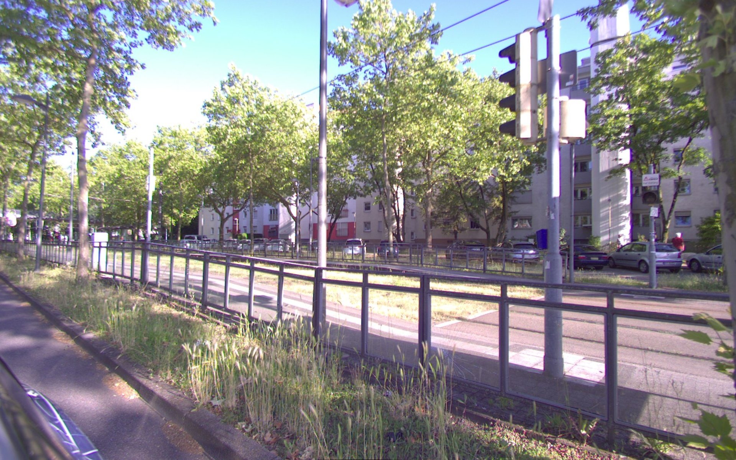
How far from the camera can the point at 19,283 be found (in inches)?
416

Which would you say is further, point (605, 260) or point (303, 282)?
point (605, 260)

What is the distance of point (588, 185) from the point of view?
3868 centimetres

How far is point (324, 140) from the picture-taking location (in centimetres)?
454

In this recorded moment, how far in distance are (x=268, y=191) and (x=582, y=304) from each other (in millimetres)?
37573

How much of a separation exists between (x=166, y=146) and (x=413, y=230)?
96.7 ft

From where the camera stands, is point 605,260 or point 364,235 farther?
point 364,235

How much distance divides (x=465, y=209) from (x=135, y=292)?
36.9 metres

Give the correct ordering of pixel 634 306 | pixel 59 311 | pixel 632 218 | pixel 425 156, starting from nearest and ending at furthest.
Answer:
pixel 59 311, pixel 634 306, pixel 425 156, pixel 632 218

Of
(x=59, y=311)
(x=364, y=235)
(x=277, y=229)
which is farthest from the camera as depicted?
(x=277, y=229)

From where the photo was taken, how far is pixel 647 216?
38948 mm

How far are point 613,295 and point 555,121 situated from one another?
7.83 meters

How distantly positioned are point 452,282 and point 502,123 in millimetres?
9115

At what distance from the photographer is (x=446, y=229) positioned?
42150 mm

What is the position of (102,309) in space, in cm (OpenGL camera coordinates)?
(-434, -130, -639)

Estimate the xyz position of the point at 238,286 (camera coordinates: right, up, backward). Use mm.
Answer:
(-2828, -1288, -8745)

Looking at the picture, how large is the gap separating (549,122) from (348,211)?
52842 millimetres

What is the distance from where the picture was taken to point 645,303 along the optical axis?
8605 mm

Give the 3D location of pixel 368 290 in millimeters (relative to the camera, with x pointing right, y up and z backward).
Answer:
(175, -1600, -10224)

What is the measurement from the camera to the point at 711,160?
27114mm

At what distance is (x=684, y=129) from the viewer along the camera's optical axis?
24.5m

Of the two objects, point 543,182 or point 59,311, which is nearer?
point 59,311

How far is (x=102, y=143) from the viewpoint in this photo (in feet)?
72.3
